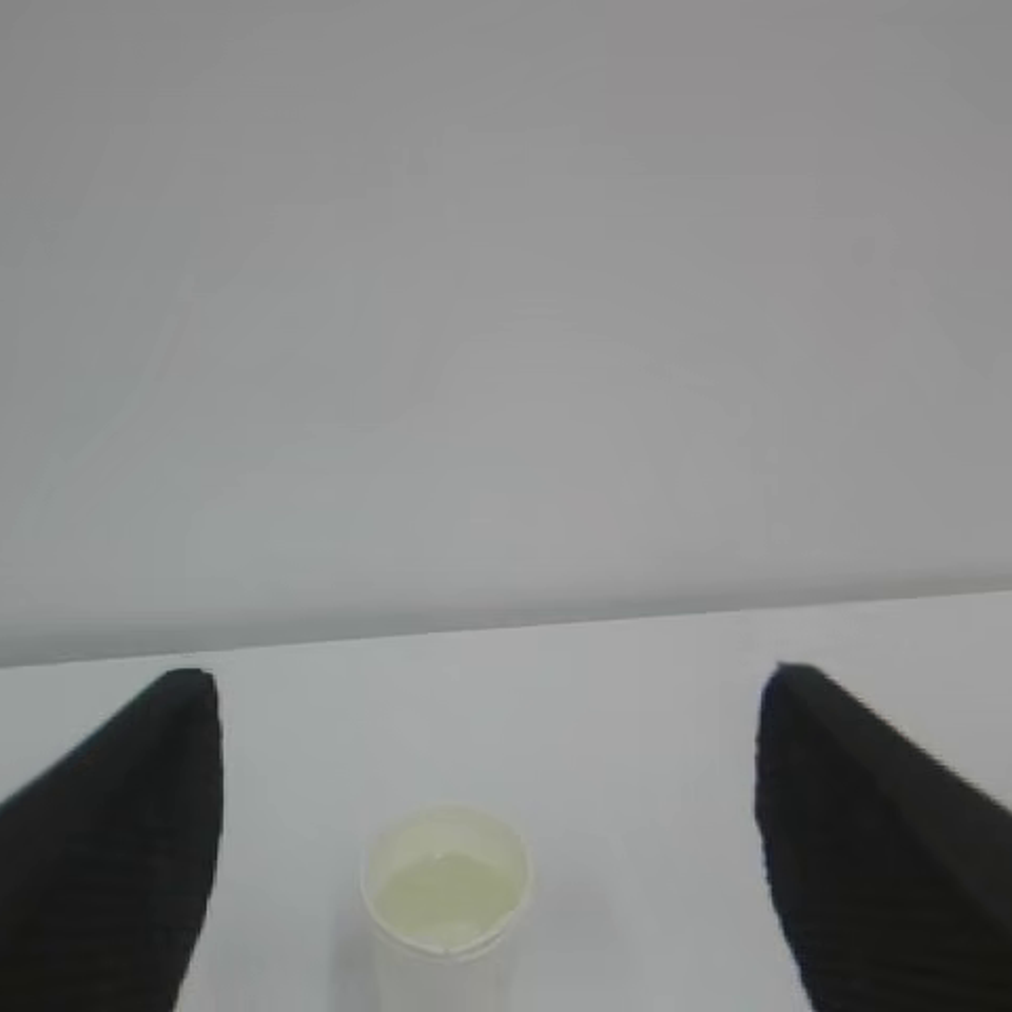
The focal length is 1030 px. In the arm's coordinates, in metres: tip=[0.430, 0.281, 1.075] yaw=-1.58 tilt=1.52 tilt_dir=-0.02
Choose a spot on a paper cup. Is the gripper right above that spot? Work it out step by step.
Paper cup: pixel (443, 909)
Going straight down, the gripper lands: below the image
Error right in the image ≈ -0.001 m
Error up in the image ≈ 0.212 m
Image right, in the arm's axes = (cos(yaw), sin(yaw)) = (cos(-1.58), sin(-1.58)) = (-0.009, -1.000)
Image up, in the arm's axes = (-sin(yaw), cos(yaw)) = (1.000, -0.009)
Move = error right * image right + error up * image up = -0.001 * (-0.009, -1.000) + 0.212 * (1.000, -0.009) = (0.212, -0.001) m
Target = tip + move = (0.430, 0.281) + (0.212, -0.001) = (0.642, 0.280) m
Distance to move = sqrt(0.212^2 + (-0.001)^2) = 0.212 m
Lined up (within 0.02 m)? 0.212 >= 0.02, so no
